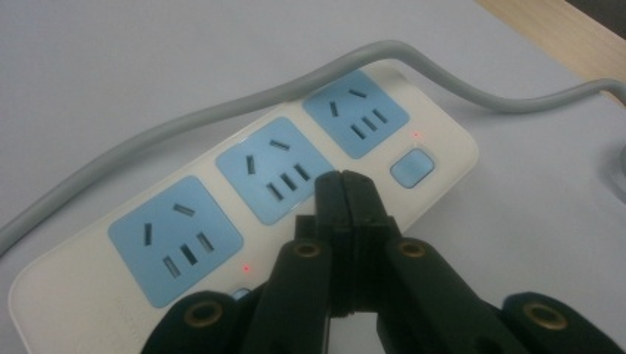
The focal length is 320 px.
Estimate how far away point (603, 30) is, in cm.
23.5
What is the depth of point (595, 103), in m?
0.18
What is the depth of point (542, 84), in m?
0.19
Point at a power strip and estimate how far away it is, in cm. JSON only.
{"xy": [192, 239], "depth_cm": 10.8}
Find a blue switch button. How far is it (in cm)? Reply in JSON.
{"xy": [414, 165], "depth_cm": 12.6}
